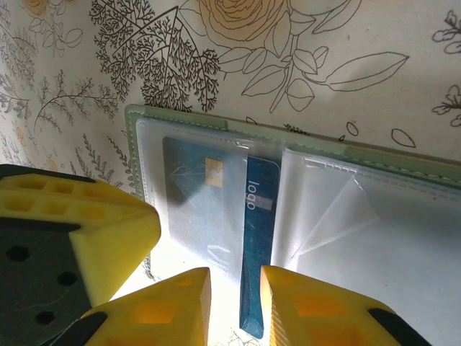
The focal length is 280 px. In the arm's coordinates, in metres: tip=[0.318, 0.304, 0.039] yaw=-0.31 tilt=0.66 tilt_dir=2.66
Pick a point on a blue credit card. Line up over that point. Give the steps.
Blue credit card: at (260, 238)
Spot straight below the gripper: (271, 247)
Gap right in the picture ≈ -0.005 m
Gap up in the picture ≈ 0.003 m
Picture right, in the arm's axes = (cos(yaw), sin(yaw)) = (cos(-0.31), sin(-0.31)) = (0.952, -0.305)
Picture up, in the arm's axes = (-sin(yaw), cos(yaw)) = (0.305, 0.952)
Move = gap right × picture right + gap up × picture up = -0.005 × (0.952, -0.305) + 0.003 × (0.305, 0.952) = (-0.004, 0.004) m
Target = tip + move = (0.318, 0.304) + (-0.004, 0.004) = (0.314, 0.308) m
Length of the move = √((-0.004)² + 0.004²) = 0.006 m
Lined up before moving (within 0.02 m)? 0.006 < 0.02, so yes
